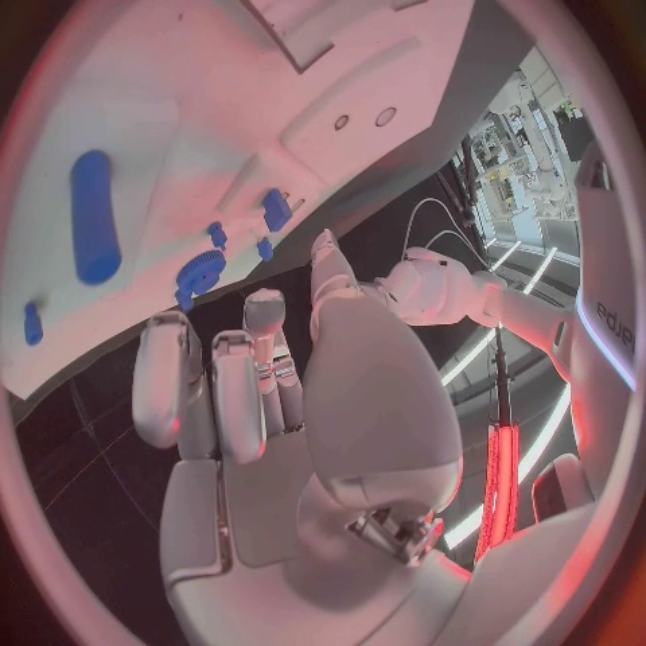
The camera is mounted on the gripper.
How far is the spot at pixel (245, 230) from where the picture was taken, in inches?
7.5

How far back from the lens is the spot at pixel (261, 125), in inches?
3.2

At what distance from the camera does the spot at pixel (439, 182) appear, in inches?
21.3

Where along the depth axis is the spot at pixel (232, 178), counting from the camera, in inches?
4.1

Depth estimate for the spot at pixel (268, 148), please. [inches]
4.0

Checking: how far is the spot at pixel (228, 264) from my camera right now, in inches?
9.5

